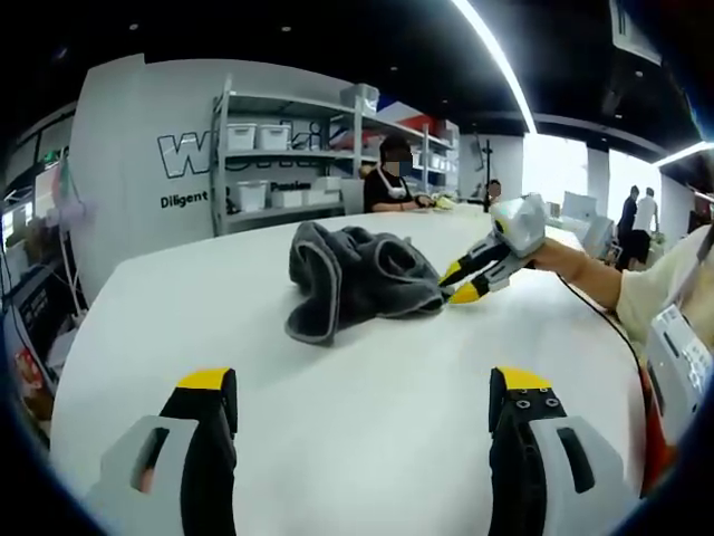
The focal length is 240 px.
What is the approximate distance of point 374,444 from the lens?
13.7 cm

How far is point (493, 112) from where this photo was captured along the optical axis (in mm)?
3610

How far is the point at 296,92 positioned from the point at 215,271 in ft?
9.658

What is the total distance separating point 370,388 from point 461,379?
0.289 ft

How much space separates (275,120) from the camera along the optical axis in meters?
2.240

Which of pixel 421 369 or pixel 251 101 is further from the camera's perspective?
pixel 251 101

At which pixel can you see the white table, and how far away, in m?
[279, 436], 0.139 m

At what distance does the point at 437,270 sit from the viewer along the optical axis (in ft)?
1.559

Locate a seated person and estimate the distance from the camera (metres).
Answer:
[391, 179], 1.614 metres

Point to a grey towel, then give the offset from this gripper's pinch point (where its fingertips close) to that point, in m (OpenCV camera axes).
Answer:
(357, 274), offset (-0.003, -0.043, 0.170)

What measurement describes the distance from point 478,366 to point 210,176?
2.634 meters

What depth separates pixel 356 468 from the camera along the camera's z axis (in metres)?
0.118

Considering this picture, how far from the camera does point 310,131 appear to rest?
103.53 inches

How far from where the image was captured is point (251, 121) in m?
2.050

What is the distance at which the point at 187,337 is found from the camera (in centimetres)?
23.5

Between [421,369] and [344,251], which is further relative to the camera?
[344,251]

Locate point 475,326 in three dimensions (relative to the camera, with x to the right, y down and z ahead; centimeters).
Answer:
(15.1, 7.7, 28.1)

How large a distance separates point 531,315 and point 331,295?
303 mm

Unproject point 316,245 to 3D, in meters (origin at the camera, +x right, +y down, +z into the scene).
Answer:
(-0.046, -0.024, 0.235)

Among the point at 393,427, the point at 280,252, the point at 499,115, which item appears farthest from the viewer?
the point at 499,115
